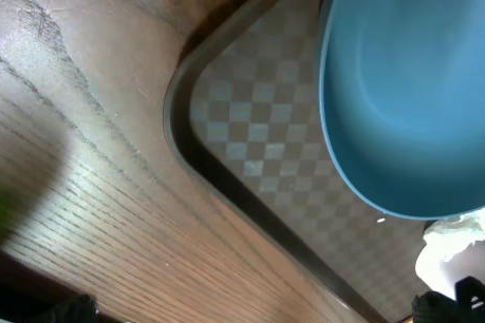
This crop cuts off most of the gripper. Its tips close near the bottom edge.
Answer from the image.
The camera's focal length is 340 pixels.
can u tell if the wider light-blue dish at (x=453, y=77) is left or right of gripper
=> right
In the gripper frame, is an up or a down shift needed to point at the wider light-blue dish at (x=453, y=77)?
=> up
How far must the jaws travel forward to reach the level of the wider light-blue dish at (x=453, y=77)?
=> ~15.7 cm
